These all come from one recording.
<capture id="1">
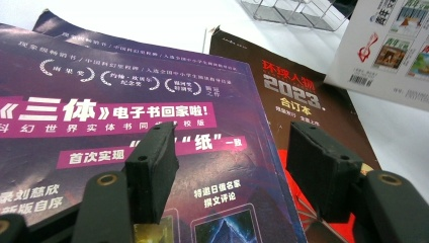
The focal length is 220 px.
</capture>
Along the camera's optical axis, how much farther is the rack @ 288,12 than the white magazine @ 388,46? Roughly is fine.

about 6 inches

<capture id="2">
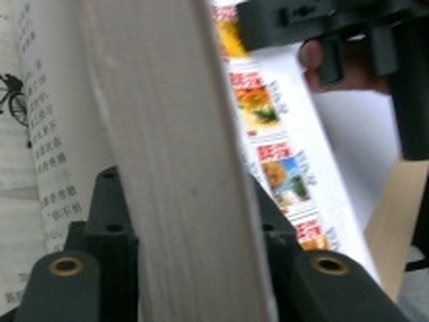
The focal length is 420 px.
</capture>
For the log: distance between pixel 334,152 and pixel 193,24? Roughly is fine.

about 10 inches

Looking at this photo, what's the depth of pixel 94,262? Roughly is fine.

about 3 inches

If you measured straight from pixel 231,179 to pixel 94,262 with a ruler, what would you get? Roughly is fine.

about 1 inch

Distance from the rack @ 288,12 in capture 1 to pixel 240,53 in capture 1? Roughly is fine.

about 9 inches

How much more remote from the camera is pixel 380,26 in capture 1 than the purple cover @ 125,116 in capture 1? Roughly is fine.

about 5 inches

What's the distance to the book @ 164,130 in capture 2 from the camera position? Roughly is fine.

about 3 inches

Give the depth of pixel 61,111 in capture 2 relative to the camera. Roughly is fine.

about 5 inches

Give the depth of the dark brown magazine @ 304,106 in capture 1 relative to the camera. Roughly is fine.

about 10 inches

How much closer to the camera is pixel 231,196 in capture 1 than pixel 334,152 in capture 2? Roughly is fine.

7 inches

